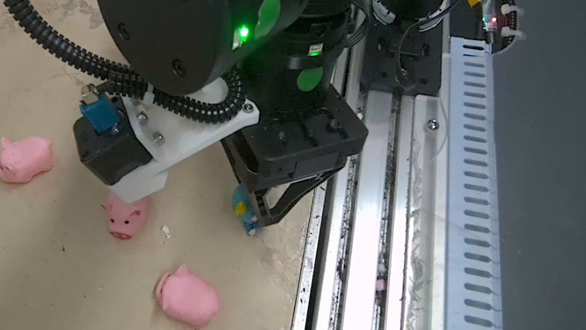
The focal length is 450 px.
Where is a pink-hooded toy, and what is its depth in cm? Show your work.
Location: (185, 293)
Edge pixels: (161, 278), (212, 317)
Span in pixels = √((212 − 161)² + (317 − 278)²) = 64 px
Real span ≈ 4.4 cm
Depth = focal length × real span ÷ span in pixels = 450 × 4.4 ÷ 64 = 30.9 cm
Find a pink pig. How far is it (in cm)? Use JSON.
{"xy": [25, 158], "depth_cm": 36.9}
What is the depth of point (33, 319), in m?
0.333
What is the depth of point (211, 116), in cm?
22.1
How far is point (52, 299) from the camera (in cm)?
33.9
